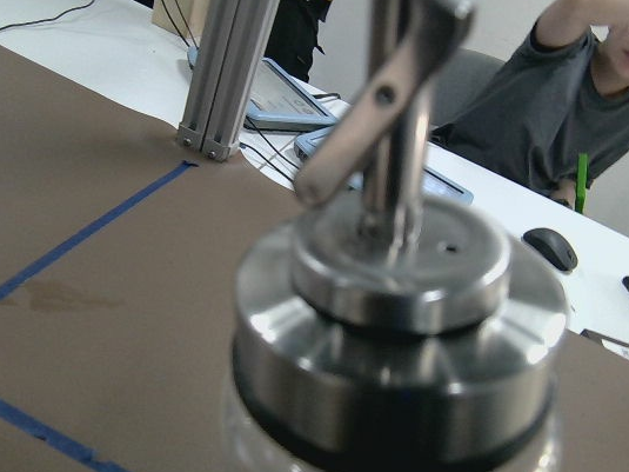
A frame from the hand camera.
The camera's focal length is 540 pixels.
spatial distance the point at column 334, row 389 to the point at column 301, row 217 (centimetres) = 7
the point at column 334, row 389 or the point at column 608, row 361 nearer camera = point at column 334, row 389
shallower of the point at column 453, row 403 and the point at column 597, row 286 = point at column 453, row 403
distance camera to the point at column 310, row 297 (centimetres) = 18
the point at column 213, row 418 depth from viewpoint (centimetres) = 37
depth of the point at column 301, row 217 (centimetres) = 20
